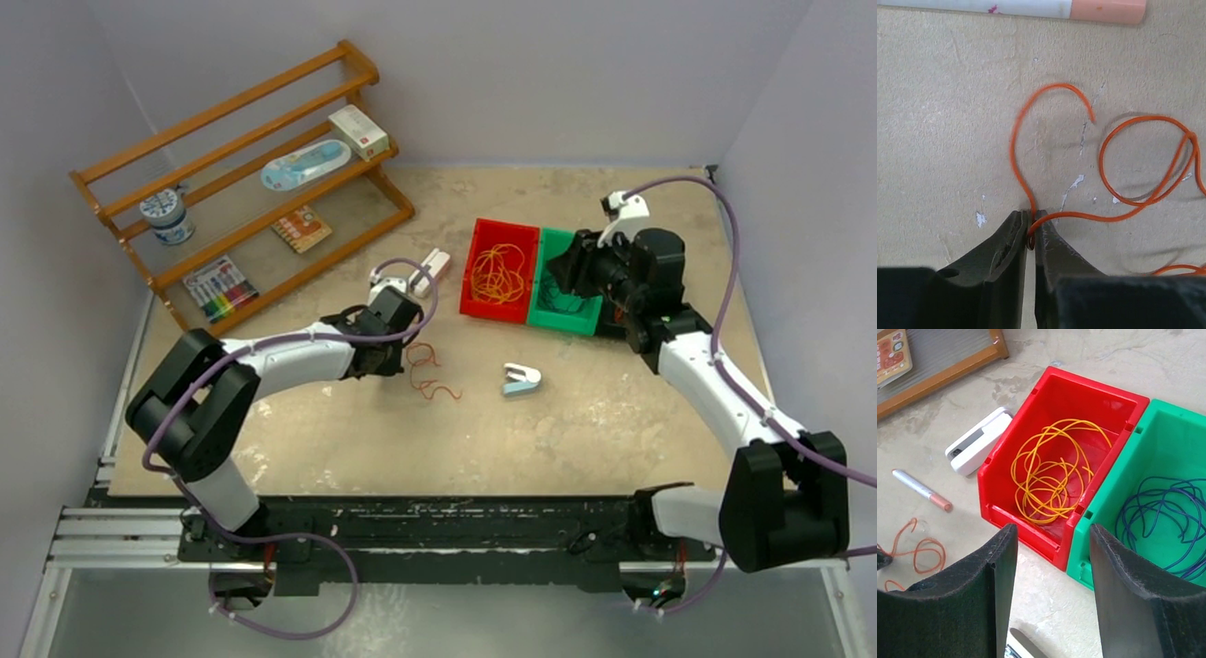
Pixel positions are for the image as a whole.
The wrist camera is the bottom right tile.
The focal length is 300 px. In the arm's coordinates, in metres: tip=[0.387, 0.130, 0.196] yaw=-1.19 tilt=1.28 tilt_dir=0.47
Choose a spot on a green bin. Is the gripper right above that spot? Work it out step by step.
Green bin: pixel (1205, 432)
Spot straight below the gripper: (1107, 573)
Gap right in the picture ≈ 0.103 m
Gap up in the picture ≈ 0.104 m
Picture right, in the arm's axes = (cos(yaw), sin(yaw)) = (cos(-1.19), sin(-1.19)) = (0.372, -0.928)
Picture up, in the arm's axes = (-sin(yaw), cos(yaw)) = (0.928, 0.372)
Move = gap right × picture right + gap up × picture up = 0.103 × (0.372, -0.928) + 0.104 × (0.928, 0.372) = (0.135, -0.057) m
New position = tip + move = (0.387, 0.130) + (0.135, -0.057) = (0.522, 0.073) m
Length of the move = √(0.135² + (-0.057)²) = 0.147 m
Lined up (within 0.02 m)? 0.147 ≥ 0.02, so no
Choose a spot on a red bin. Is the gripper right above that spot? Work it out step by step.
Red bin: pixel (1061, 397)
Spot straight below the gripper: (1107, 573)
Gap right in the picture ≈ -0.027 m
Gap up in the picture ≈ 0.182 m
Picture right, in the arm's axes = (cos(yaw), sin(yaw)) = (cos(-1.19), sin(-1.19)) = (0.372, -0.928)
Picture up, in the arm's axes = (-sin(yaw), cos(yaw)) = (0.928, 0.372)
Move = gap right × picture right + gap up × picture up = -0.027 × (0.372, -0.928) + 0.182 × (0.928, 0.372) = (0.159, 0.093) m
New position = tip + move = (0.387, 0.130) + (0.159, 0.093) = (0.546, 0.223) m
Length of the move = √(0.159² + 0.093²) = 0.184 m
Lined up (within 0.02 m)? 0.184 ≥ 0.02, so no
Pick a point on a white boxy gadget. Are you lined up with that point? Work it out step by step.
White boxy gadget: pixel (979, 442)
Spot straight below the gripper: (1107, 573)
Gap right in the picture ≈ -0.148 m
Gap up in the picture ≈ 0.167 m
Picture right, in the arm's axes = (cos(yaw), sin(yaw)) = (cos(-1.19), sin(-1.19)) = (0.372, -0.928)
Picture up, in the arm's axes = (-sin(yaw), cos(yaw)) = (0.928, 0.372)
Move = gap right × picture right + gap up × picture up = -0.148 × (0.372, -0.928) + 0.167 × (0.928, 0.372) = (0.100, 0.199) m
New position = tip + move = (0.387, 0.130) + (0.100, 0.199) = (0.487, 0.329) m
Length of the move = √(0.100² + 0.199²) = 0.223 m
Lined up (within 0.02 m)? 0.223 ≥ 0.02, so no
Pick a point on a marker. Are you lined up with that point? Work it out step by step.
Marker: pixel (922, 490)
Spot straight below the gripper: (1107, 573)
Gap right in the picture ≈ -0.245 m
Gap up in the picture ≈ 0.121 m
Picture right, in the arm's axes = (cos(yaw), sin(yaw)) = (cos(-1.19), sin(-1.19)) = (0.372, -0.928)
Picture up, in the arm's axes = (-sin(yaw), cos(yaw)) = (0.928, 0.372)
Move = gap right × picture right + gap up × picture up = -0.245 × (0.372, -0.928) + 0.121 × (0.928, 0.372) = (0.021, 0.272) m
New position = tip + move = (0.387, 0.130) + (0.021, 0.272) = (0.408, 0.402) m
Length of the move = √(0.021² + 0.272²) = 0.273 m
Lined up (within 0.02 m)? 0.273 ≥ 0.02, so no
